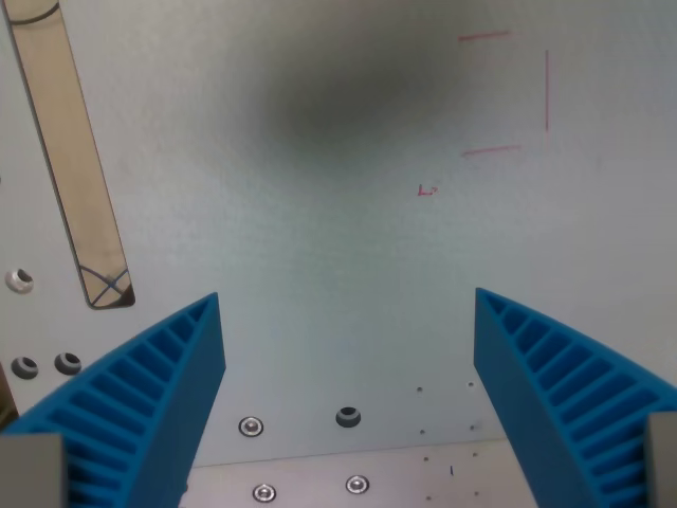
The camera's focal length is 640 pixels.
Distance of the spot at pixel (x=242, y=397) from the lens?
35.9cm
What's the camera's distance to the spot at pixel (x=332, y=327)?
34.2cm
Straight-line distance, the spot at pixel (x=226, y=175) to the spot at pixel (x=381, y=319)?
11.0cm
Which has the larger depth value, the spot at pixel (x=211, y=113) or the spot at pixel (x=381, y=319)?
the spot at pixel (x=381, y=319)
